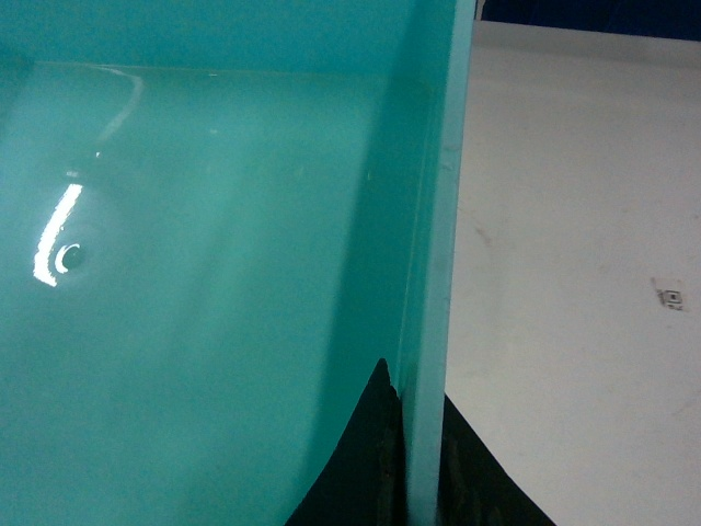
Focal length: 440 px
1. Would you say the point at [140, 260] sits under 10 inches away from the camera? True or false?
True.
2. The point at [286, 212] — depth? No need to be exact.
7 inches.
3. Checking: how far is the point at [25, 129] from my camera right now? No need to be exact.
8 inches.
